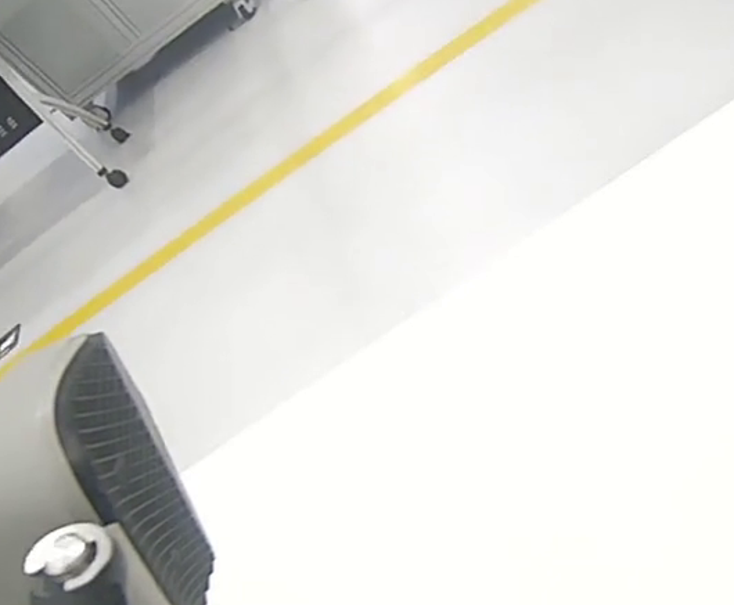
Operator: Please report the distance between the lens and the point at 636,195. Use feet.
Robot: 1.2 ft.
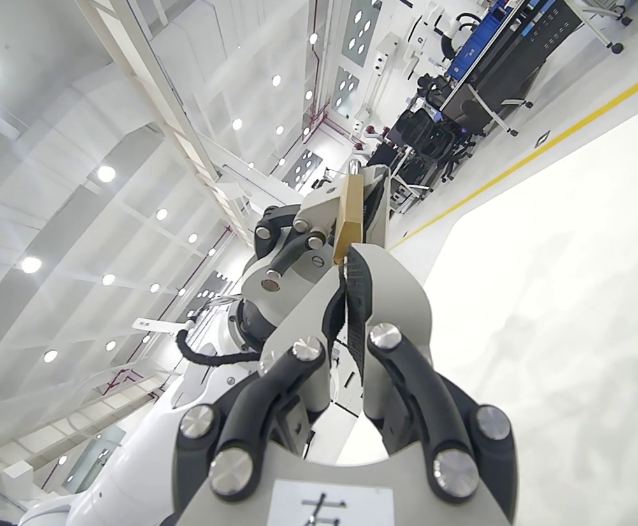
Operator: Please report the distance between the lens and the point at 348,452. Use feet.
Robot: 1.5 ft.
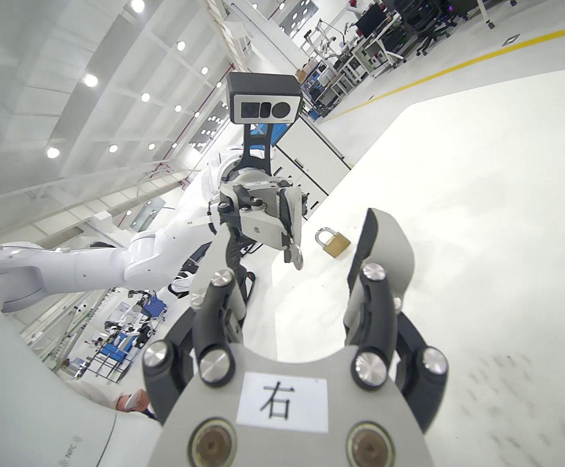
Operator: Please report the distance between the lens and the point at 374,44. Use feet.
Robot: 13.5 ft.
